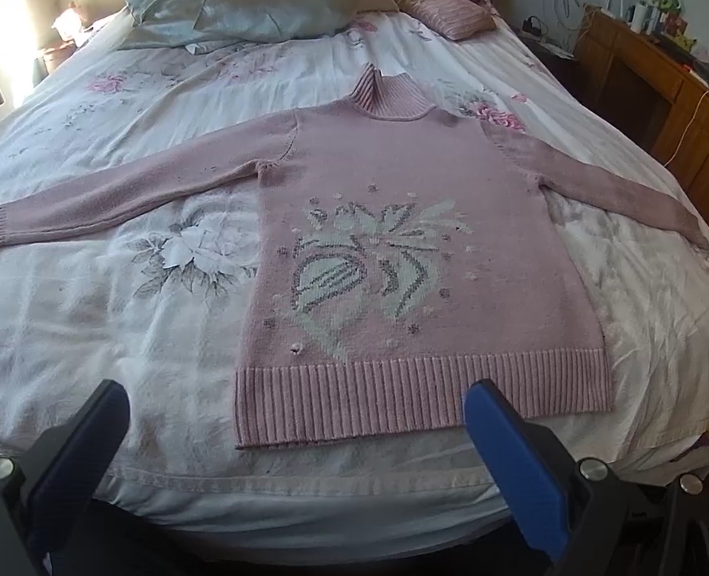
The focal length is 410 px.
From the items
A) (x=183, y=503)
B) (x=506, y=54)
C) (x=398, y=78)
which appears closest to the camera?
(x=183, y=503)

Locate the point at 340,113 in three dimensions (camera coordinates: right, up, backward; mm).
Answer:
(-19, 301, -663)

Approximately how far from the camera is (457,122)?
0.693m

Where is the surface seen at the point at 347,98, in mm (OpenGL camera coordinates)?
(-5, 333, -668)

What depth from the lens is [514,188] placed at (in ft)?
1.949

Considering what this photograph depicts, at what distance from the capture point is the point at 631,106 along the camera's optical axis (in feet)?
6.342

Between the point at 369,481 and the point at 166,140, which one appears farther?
the point at 166,140

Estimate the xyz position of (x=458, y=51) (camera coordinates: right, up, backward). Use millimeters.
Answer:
(336, 700, -1058)

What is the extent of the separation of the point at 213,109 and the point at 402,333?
541mm

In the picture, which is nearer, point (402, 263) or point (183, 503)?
point (183, 503)

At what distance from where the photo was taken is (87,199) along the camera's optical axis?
0.476 meters

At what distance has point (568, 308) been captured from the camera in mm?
462

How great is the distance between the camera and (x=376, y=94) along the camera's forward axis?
0.708 m

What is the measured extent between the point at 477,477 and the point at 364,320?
0.705ft

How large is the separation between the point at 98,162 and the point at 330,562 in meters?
0.685

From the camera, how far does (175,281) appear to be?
433 mm

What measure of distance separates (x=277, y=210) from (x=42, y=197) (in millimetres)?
359

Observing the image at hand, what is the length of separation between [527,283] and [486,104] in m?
0.498

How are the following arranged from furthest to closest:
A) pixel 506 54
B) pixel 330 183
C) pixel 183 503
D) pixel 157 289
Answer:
pixel 506 54, pixel 330 183, pixel 157 289, pixel 183 503

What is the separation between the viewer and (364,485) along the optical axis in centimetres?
37.8

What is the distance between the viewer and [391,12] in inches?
44.63

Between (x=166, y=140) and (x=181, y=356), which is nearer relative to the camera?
(x=181, y=356)

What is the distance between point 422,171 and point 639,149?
0.693 metres
